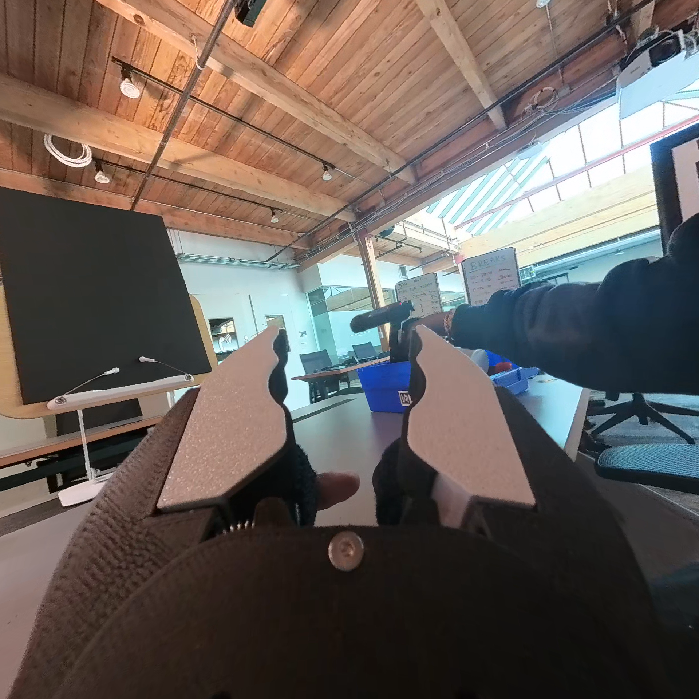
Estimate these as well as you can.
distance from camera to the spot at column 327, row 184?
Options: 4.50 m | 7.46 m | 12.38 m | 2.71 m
4.50 m
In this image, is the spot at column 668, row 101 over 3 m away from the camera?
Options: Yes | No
Yes
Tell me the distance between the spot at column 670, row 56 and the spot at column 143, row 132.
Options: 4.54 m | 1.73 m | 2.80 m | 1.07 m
4.54 m
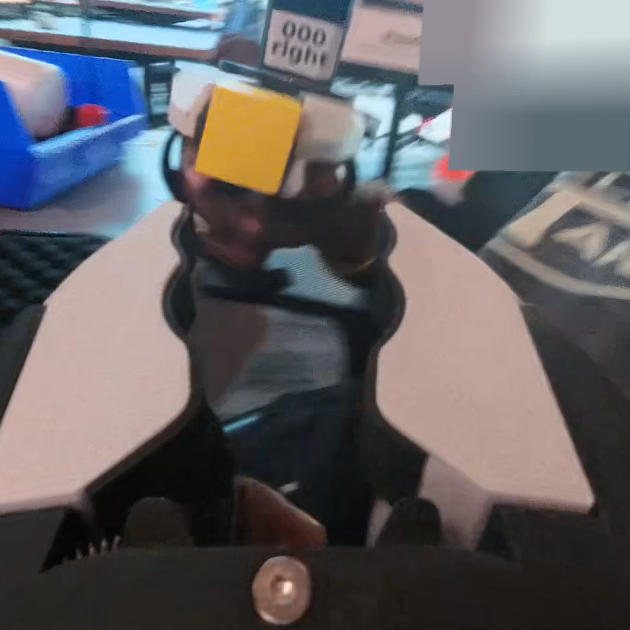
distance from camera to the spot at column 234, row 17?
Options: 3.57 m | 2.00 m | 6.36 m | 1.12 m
3.57 m
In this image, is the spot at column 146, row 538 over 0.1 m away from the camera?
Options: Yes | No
No
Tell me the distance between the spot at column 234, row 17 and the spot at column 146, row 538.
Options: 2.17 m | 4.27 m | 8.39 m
4.27 m
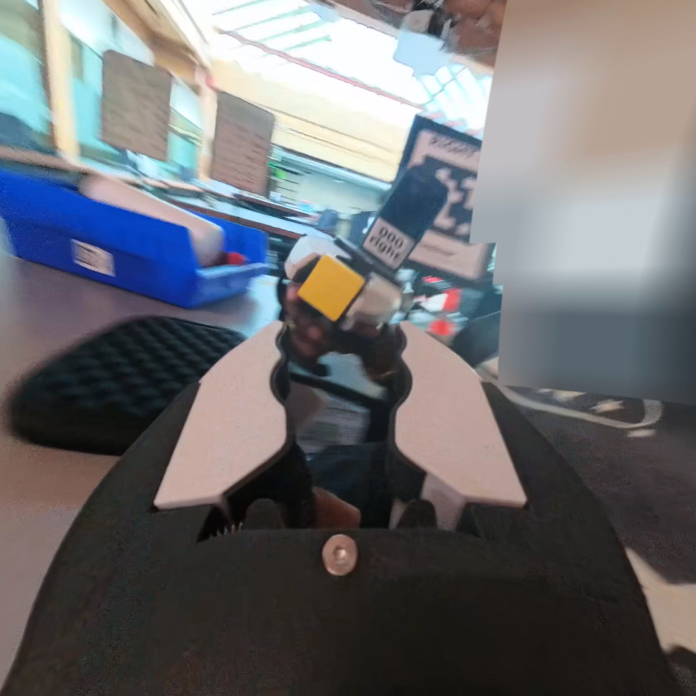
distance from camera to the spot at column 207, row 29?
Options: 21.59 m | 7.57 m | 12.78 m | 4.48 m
4.48 m
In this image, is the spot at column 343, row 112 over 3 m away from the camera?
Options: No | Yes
Yes
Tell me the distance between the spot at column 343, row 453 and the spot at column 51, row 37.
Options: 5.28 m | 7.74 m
5.28 m
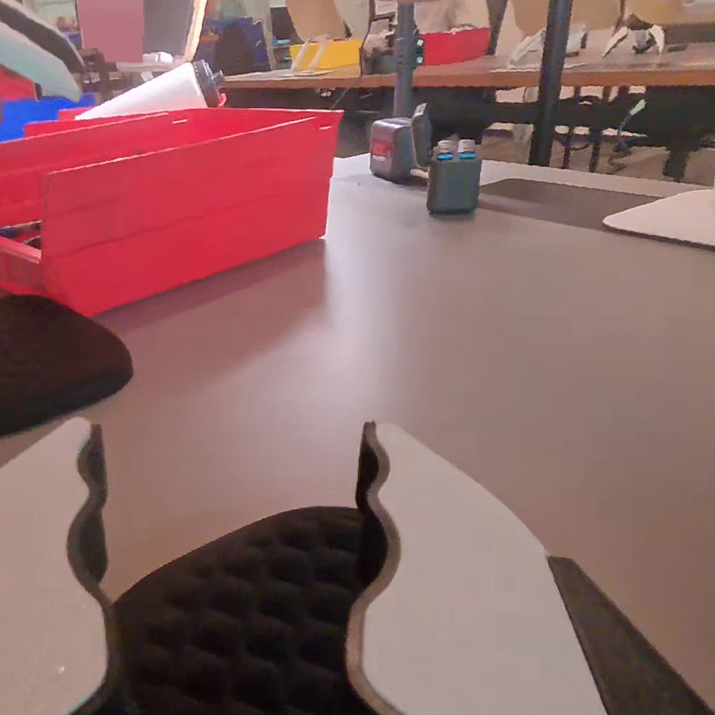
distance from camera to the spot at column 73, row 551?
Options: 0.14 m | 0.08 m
0.08 m
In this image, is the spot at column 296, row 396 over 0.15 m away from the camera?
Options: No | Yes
Yes
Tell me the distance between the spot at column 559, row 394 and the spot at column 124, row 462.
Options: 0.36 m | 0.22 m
0.22 m
